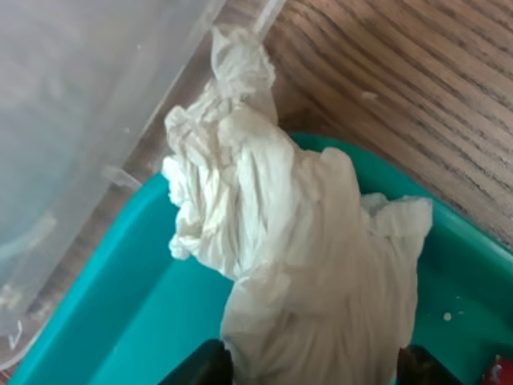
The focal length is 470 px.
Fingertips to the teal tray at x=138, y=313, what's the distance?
~0.062 metres
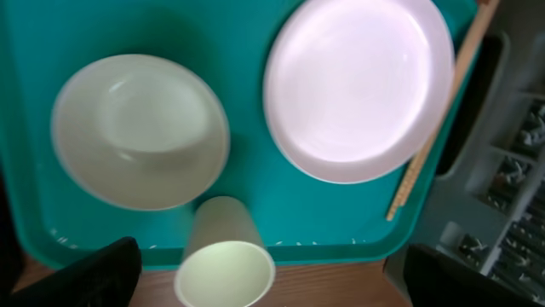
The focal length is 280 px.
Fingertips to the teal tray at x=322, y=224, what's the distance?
~0.244 metres
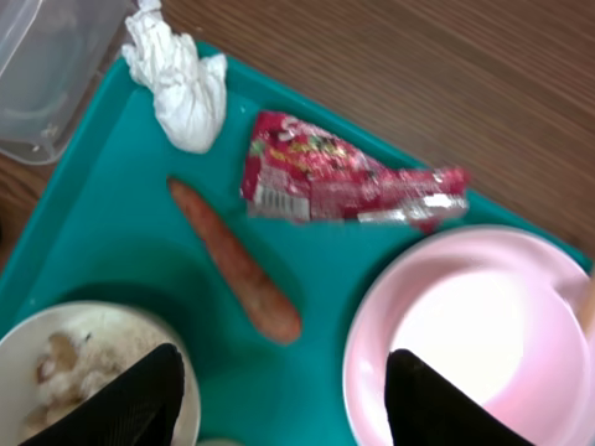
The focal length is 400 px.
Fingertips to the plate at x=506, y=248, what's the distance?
~0.225 metres
